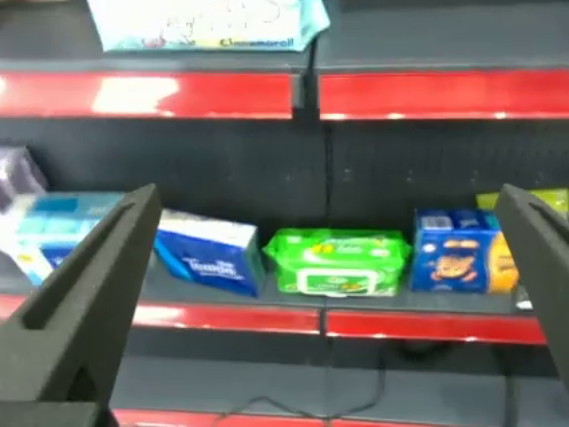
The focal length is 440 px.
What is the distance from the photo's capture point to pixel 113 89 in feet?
1.344

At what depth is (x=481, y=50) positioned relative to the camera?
0.385m

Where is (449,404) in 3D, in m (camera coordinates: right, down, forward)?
(0.345, 0.402, 0.898)

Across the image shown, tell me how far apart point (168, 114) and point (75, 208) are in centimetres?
33.6

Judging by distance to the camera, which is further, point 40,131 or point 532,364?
point 532,364

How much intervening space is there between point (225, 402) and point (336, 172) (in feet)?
1.809

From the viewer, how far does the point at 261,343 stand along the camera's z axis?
100.9 centimetres

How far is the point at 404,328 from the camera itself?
0.653 metres

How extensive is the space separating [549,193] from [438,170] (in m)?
0.199

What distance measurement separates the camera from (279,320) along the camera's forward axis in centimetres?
67.0

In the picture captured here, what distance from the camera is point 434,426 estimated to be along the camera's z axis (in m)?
0.880

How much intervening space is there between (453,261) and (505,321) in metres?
0.122

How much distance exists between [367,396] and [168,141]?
658 mm

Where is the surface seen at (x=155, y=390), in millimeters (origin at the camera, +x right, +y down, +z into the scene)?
(-282, 391, 967)

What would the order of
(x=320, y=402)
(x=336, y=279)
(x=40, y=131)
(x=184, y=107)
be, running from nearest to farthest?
(x=184, y=107), (x=336, y=279), (x=40, y=131), (x=320, y=402)

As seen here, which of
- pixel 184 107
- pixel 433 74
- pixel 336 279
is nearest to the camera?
pixel 433 74

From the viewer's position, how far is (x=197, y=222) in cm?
61.8

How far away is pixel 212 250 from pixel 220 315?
0.124 meters

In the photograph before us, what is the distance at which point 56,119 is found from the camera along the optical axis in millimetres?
780

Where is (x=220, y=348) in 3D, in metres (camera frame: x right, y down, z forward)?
(-0.147, 0.313, 1.010)

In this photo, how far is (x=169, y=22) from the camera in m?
0.398

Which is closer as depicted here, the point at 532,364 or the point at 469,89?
the point at 469,89

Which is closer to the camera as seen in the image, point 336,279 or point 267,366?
point 336,279
